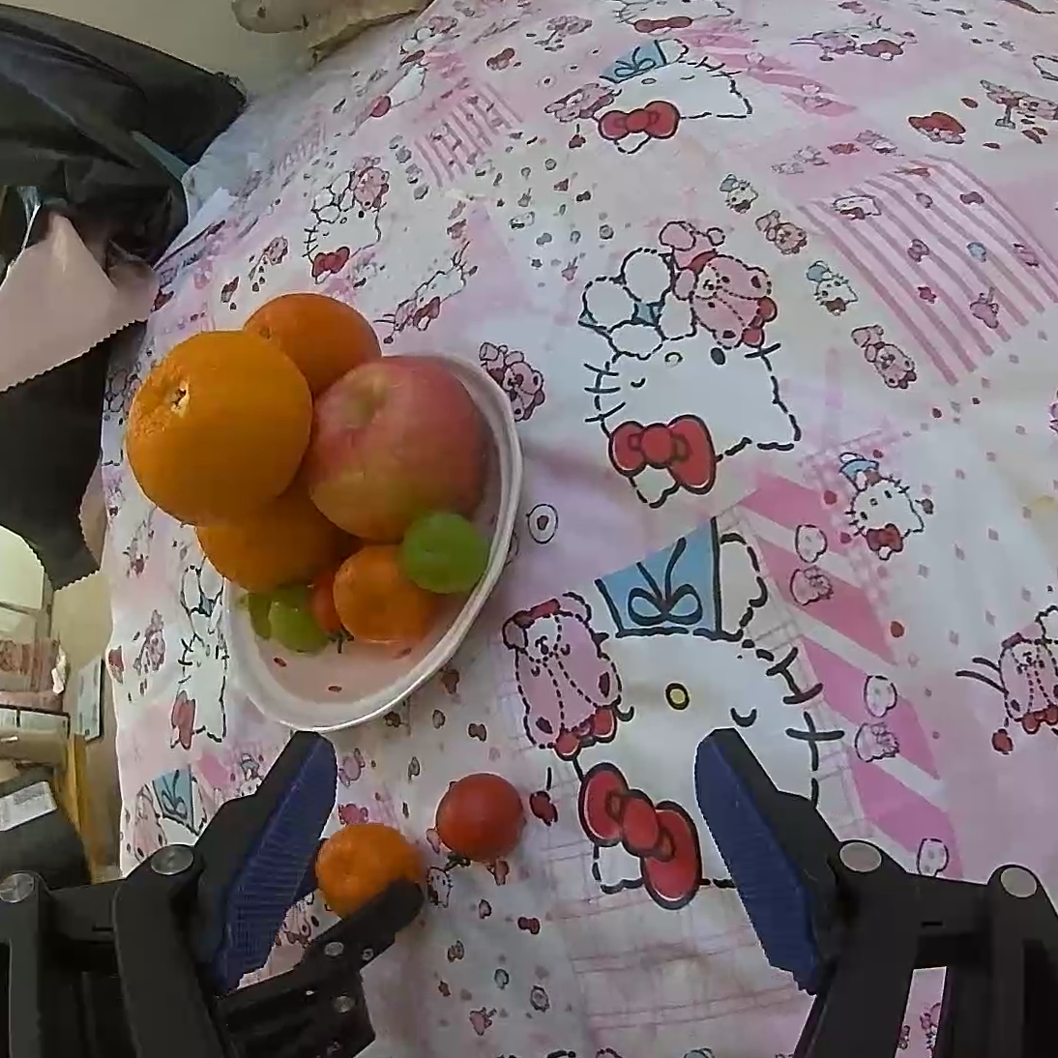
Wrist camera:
If a scanner swept across the photo starting from its right edge, which would it reach first, the tangerine located at column 219, row 427 or the apple? The apple.
If you moved each item into the custom-cut foam slot meant for the other, which would drop in easily, the red tomato located at column 482, row 808 or the apple? The red tomato.
Of the tangerine located at column 219, row 427 or the apple, which one would someone be wrong to call the one on the right in this photo? The tangerine.
